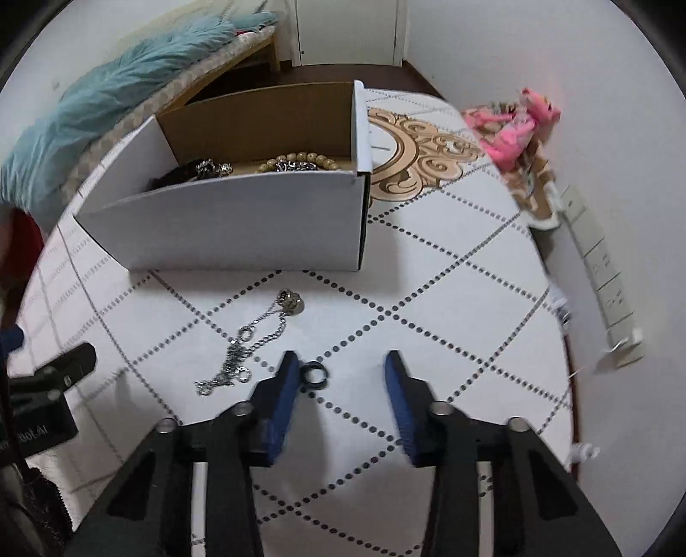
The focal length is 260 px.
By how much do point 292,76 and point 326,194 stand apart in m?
2.138

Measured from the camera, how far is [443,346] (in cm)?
13.2

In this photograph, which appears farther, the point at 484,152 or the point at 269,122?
the point at 484,152

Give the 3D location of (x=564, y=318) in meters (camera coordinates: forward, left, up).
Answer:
(0.418, -0.481, -0.059)

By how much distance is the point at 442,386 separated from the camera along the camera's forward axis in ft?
0.400

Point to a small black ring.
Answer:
[314, 376]

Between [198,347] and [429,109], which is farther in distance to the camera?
[429,109]

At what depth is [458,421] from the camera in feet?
0.223

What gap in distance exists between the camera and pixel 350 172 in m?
0.090

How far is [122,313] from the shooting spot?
14.1cm

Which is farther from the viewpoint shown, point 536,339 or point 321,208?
point 536,339

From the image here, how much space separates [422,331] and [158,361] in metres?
0.155

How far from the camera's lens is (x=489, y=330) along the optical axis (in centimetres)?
13.5

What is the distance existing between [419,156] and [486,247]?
10.8cm

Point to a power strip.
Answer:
[600,266]

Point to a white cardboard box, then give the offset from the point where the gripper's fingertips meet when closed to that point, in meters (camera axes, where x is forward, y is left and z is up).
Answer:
[239, 227], offset (-0.010, 0.050, 0.067)

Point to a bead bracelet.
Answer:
(300, 160)

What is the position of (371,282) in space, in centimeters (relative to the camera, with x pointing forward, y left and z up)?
(15.0, -1.7, 0.5)

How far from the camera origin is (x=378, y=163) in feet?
0.663

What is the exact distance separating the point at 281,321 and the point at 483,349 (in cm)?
11.3

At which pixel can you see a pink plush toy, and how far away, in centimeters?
(514, 124), 48.2 centimeters

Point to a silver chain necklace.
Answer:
[244, 347]

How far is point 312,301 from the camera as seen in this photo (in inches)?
5.71
